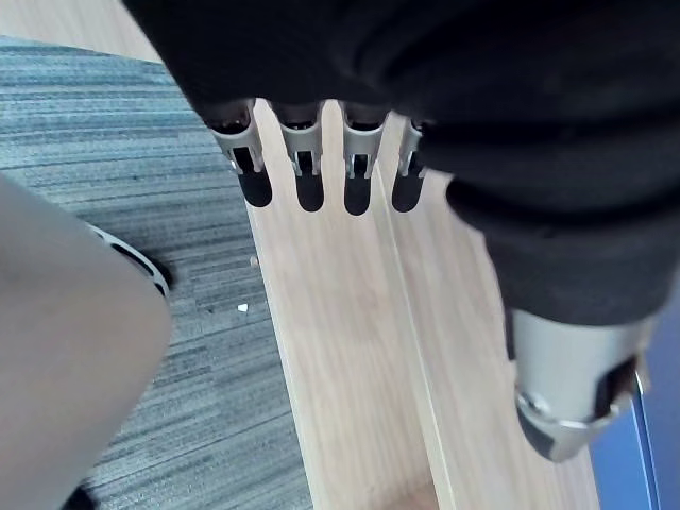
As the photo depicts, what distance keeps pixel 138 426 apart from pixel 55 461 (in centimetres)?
45.4

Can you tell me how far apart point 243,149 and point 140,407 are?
56.6 centimetres

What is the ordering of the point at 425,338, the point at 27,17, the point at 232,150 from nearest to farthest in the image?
the point at 232,150 < the point at 425,338 < the point at 27,17

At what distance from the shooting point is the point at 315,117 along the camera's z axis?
114 mm

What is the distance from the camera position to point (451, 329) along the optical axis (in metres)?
0.198

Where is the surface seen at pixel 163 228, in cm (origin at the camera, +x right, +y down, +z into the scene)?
(-32.0, -6.1, 55.5)

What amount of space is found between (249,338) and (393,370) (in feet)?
0.919

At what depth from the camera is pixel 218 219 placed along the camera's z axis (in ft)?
1.942

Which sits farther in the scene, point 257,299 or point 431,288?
point 257,299

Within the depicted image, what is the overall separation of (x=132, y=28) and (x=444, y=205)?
1.742ft

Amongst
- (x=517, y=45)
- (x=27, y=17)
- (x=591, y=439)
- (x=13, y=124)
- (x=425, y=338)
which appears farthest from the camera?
(x=13, y=124)

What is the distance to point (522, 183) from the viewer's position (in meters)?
0.044

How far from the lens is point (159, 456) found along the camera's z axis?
524mm

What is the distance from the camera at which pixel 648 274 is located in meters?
0.041

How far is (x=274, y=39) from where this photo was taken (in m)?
0.054

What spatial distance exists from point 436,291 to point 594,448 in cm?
17.3

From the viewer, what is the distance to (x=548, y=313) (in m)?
0.049

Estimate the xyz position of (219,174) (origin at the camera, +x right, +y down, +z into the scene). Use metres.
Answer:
(-0.242, -0.166, 0.600)

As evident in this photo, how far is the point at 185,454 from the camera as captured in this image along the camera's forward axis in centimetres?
53.8

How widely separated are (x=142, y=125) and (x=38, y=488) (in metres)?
0.579

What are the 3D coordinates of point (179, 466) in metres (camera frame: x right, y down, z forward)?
(-0.281, 0.332, 0.533)

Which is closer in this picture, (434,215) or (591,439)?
(591,439)

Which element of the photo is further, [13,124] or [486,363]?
[13,124]
